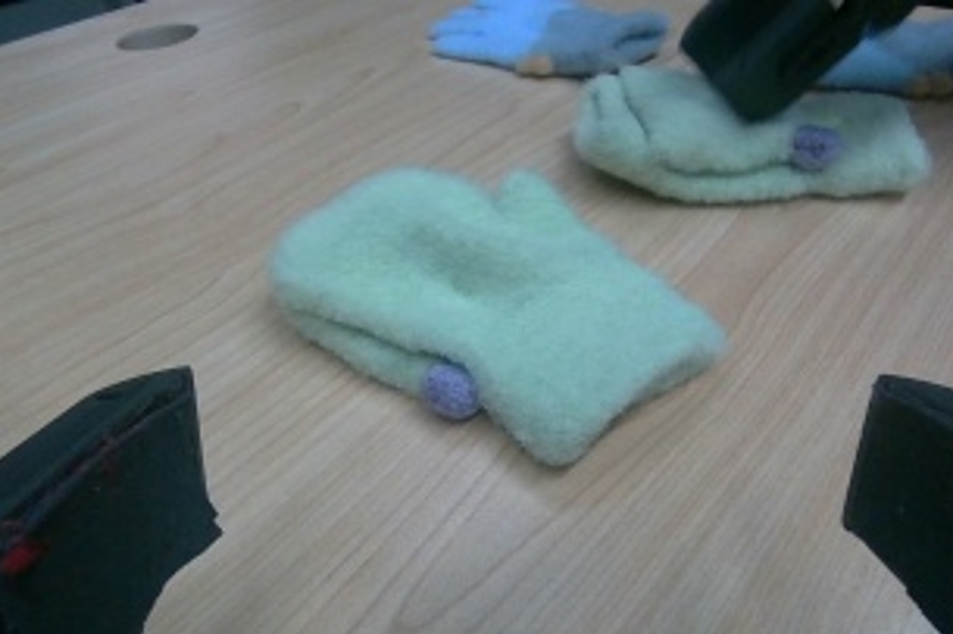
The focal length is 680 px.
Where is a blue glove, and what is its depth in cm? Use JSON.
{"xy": [542, 39], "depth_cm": 33.5}
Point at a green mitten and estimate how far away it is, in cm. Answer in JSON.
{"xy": [435, 273], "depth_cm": 18.3}
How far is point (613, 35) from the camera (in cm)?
30.8
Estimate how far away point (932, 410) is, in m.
0.075
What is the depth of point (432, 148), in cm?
28.0
